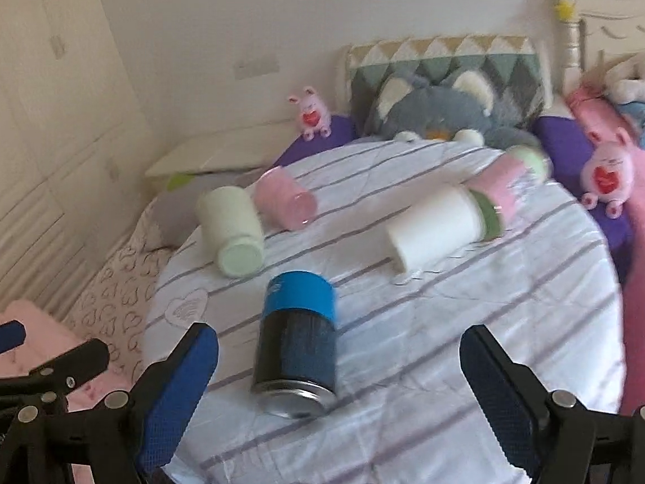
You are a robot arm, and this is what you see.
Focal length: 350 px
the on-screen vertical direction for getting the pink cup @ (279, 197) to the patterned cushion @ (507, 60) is up
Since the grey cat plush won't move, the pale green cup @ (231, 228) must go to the right in the image to meet it.
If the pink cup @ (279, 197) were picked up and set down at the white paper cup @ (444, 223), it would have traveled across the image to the right.
